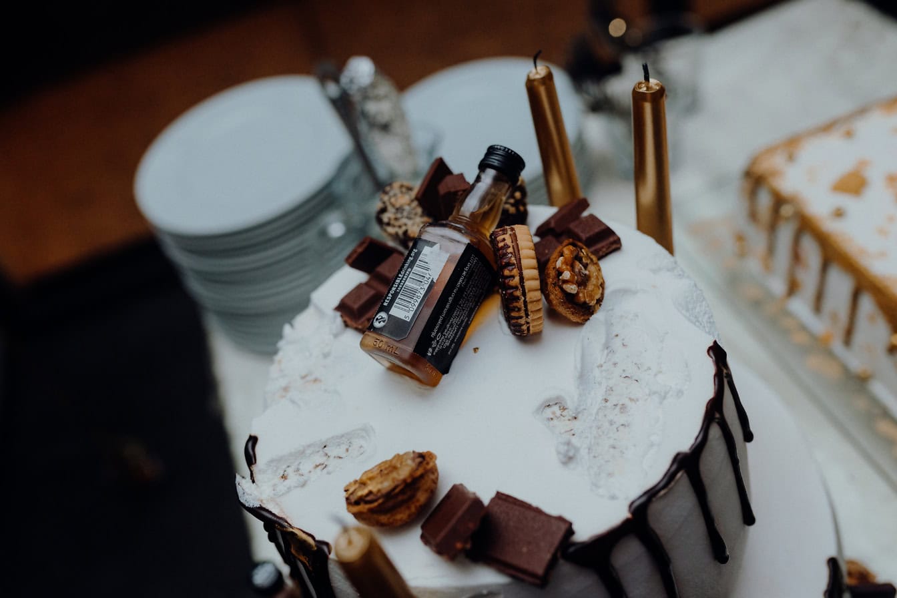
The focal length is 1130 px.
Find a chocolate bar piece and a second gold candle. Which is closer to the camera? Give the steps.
Chocolate bar piece: at (519, 539), depth ≈ 43.3 cm
Second gold candle: at (552, 137), depth ≈ 53.2 cm
Depths: 43.3 < 53.2
Answer: chocolate bar piece
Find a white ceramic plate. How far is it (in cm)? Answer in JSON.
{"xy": [240, 158], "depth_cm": 79.4}
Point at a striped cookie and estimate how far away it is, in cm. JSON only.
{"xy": [518, 279], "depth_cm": 47.1}
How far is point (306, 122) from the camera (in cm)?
79.5
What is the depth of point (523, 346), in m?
0.497
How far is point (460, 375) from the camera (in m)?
0.495
